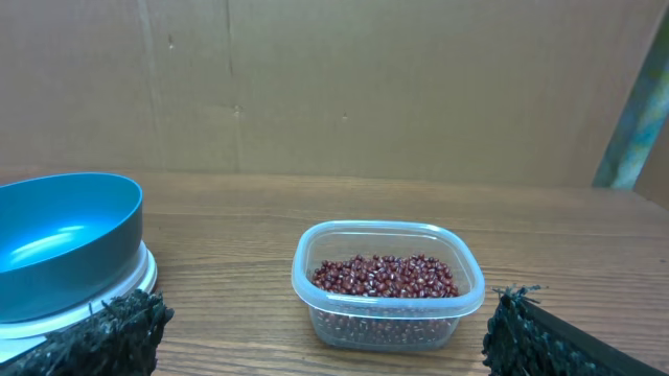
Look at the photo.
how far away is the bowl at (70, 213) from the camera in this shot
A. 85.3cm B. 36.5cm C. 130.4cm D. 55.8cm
B

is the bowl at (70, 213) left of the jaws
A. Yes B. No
A

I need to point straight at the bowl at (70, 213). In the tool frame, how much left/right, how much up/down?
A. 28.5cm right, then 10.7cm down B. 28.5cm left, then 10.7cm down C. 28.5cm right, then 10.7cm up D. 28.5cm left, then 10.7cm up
B

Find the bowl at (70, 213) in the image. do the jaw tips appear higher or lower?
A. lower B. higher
A

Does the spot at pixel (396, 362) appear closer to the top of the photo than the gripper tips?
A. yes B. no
B

